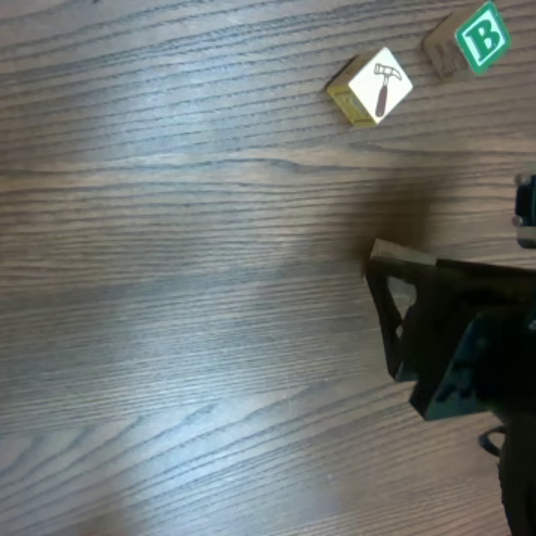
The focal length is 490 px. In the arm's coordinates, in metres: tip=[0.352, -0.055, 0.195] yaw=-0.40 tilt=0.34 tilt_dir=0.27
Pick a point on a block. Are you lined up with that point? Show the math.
Block: pixel (368, 87)
Where the gripper would land: (147, 243)
Gap right in the picture ~ 0.120 m
Gap up in the picture ~ 0.089 m
Picture right, in the arm's axes = (cos(yaw), sin(yaw)) = (cos(-0.40), sin(-0.40)) = (0.921, -0.389)
Picture up, in the arm's axes = (-sin(yaw), cos(yaw)) = (0.389, 0.921)
Move = gap right * picture right + gap up * picture up = 0.120 * (0.921, -0.389) + 0.089 * (0.389, 0.921) = (0.145, 0.035) m
Target = tip + move = (0.352, -0.055) + (0.145, 0.035) = (0.497, -0.020) m
Distance to move = sqrt(0.145**2 + 0.035**2) = 0.149 m
Lined up (within 0.02 m)? 0.149 >= 0.02, so no
